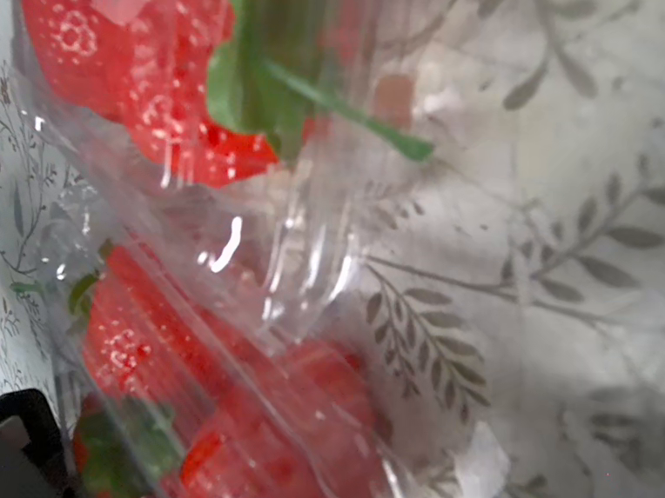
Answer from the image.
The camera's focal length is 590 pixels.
1. Find out if the point at <414, 16> is farther than 0.05 metres from the camera
Yep
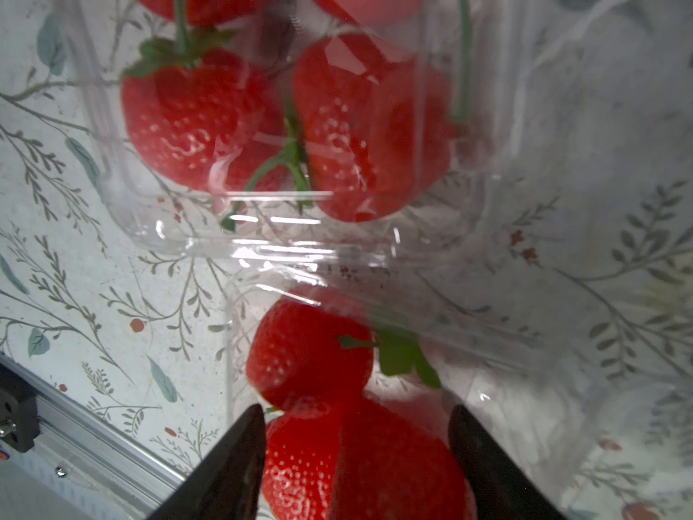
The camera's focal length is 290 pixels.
2. Find out if the point at <238, 294> is farther than 0.05 metres from the camera
Yep
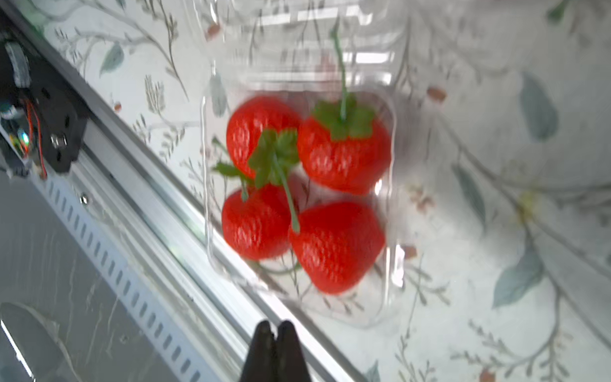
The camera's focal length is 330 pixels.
3. Find out if the point at <359, 232> is farther than 0.3 metres from the camera
Nope
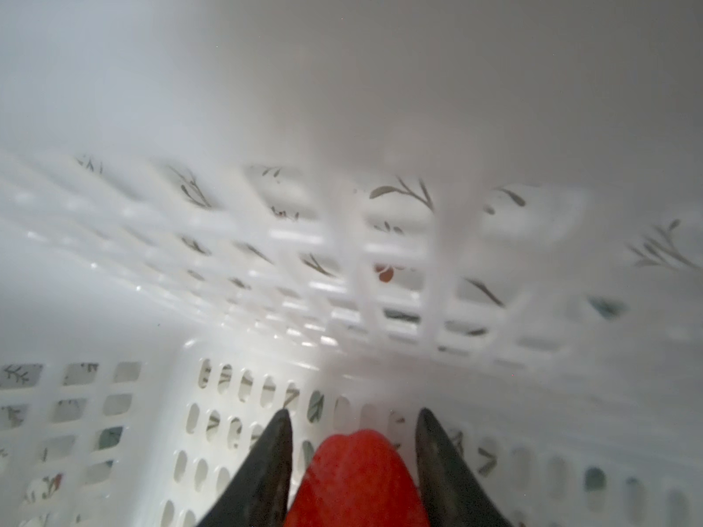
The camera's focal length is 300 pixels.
4. Find out if the point at <698, 496> is farther than 0.16 metres from the camera
Nope
